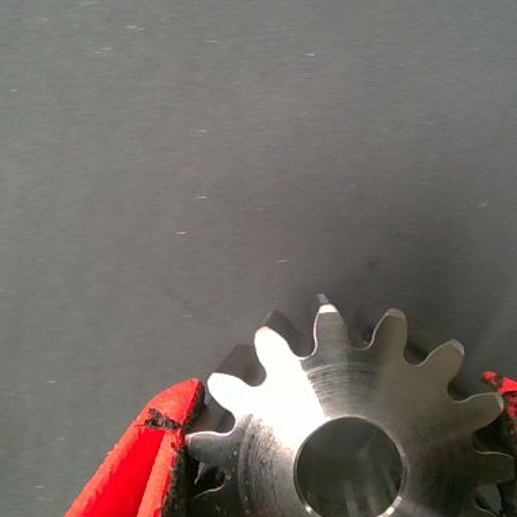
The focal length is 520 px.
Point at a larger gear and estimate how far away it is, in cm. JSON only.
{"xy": [353, 467], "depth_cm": 7.6}
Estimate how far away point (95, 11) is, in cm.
12.8
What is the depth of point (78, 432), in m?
0.14
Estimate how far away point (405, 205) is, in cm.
13.8
